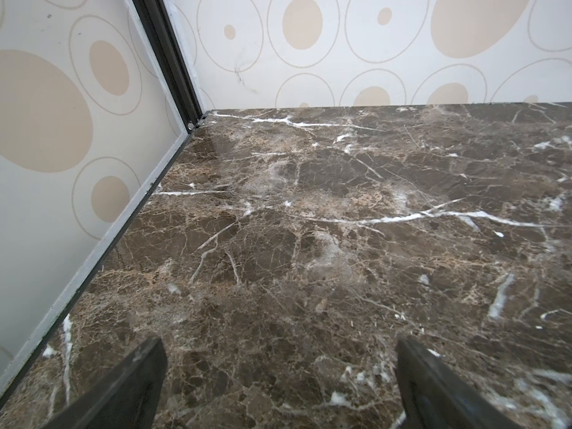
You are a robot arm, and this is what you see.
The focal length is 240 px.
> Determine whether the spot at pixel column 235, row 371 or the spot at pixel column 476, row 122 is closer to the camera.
spot at pixel column 235, row 371
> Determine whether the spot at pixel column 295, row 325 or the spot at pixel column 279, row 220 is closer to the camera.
spot at pixel column 295, row 325
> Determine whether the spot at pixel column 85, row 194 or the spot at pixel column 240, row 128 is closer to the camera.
spot at pixel column 85, row 194
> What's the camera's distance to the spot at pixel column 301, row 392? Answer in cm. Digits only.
15.3
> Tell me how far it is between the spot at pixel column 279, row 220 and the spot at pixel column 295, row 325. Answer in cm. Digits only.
9.7
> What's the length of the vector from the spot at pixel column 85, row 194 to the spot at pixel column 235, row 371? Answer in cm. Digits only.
26.6
